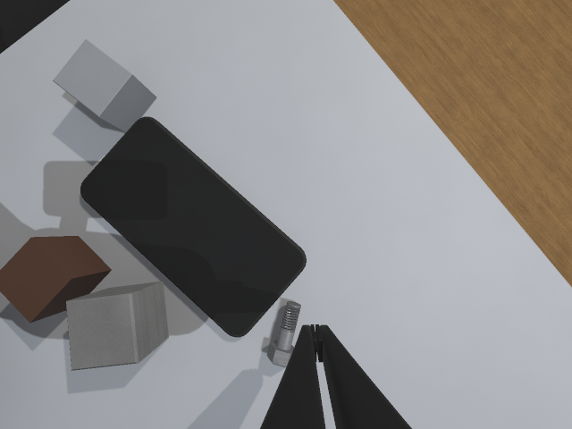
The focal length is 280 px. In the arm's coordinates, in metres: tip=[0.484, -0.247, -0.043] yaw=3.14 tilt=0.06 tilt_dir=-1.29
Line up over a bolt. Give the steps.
Bolt: at (285, 337)
Where the gripper would land: (310, 305)
Gap right in the picture: about -0.016 m
Gap up in the picture: about -0.016 m
Picture right, in the arm's axes = (cos(yaw), sin(yaw)) = (cos(3.14), sin(3.14)) = (-1.000, 0.002)
Picture up, in the arm's axes = (-sin(yaw), cos(yaw)) = (-0.002, -1.000)
Move = gap right * picture right + gap up * picture up = -0.016 * (-1.000, 0.002) + (-0.016) * (-0.002, -1.000) = (0.016, 0.016) m
Goal = tip + move = (0.484, -0.247) + (0.016, 0.016) = (0.500, -0.231) m
Distance to move = sqrt(0.016^2 + 0.016^2) = 0.023 m
Lined up already (within 0.02 m)? 0.023 >= 0.02, so no
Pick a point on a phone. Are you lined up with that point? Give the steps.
Phone: at (193, 226)
Where the gripper would land: (310, 305)
Gap right in the picture: about -0.077 m
Gap up in the picture: about 0.054 m
Picture right, in the arm's axes = (cos(yaw), sin(yaw)) = (cos(3.14), sin(3.14)) = (-1.000, 0.002)
Picture up, in the arm's axes = (-sin(yaw), cos(yaw)) = (-0.002, -1.000)
Move = gap right * picture right + gap up * picture up = -0.077 * (-1.000, 0.002) + 0.054 * (-0.002, -1.000) = (0.077, -0.054) m
Goal = tip + move = (0.484, -0.247) + (0.077, -0.054) = (0.561, -0.301) m
Distance to move = sqrt(0.077^2 + (-0.054)^2) = 0.094 m
Lined up (within 0.02 m)? 0.094 >= 0.02, so no
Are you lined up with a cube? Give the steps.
Cube: at (116, 325)
Where the gripper would land: (310, 305)
Gap right in the picture: about -0.108 m
Gap up in the picture: about -0.001 m
Picture right, in the arm's axes = (cos(yaw), sin(yaw)) = (cos(3.14), sin(3.14)) = (-1.000, 0.002)
Picture up, in the arm's axes = (-sin(yaw), cos(yaw)) = (-0.002, -1.000)
Move = gap right * picture right + gap up * picture up = -0.108 * (-1.000, 0.002) + (-0.001) * (-0.002, -1.000) = (0.108, 0.001) m
Goal = tip + move = (0.484, -0.247) + (0.108, 0.001) = (0.592, -0.246) m
Distance to move = sqrt(0.108^2 + 0.001^2) = 0.108 m
Lined up (within 0.02 m)? 0.108 >= 0.02, so no
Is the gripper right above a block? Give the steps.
Block: at (50, 275)
Where the gripper would land: (310, 305)
Gap right in the picture: about -0.150 m
Gap up in the picture: about 0.026 m
Picture right, in the arm's axes = (cos(yaw), sin(yaw)) = (cos(3.14), sin(3.14)) = (-1.000, 0.002)
Picture up, in the arm's axes = (-sin(yaw), cos(yaw)) = (-0.002, -1.000)
Move = gap right * picture right + gap up * picture up = -0.150 * (-1.000, 0.002) + 0.026 * (-0.002, -1.000) = (0.150, -0.026) m
Goal = tip + move = (0.484, -0.247) + (0.150, -0.026) = (0.634, -0.273) m
Distance to move = sqrt(0.150^2 + (-0.026)^2) = 0.152 m
Lined up (within 0.02 m)? 0.152 >= 0.02, so no
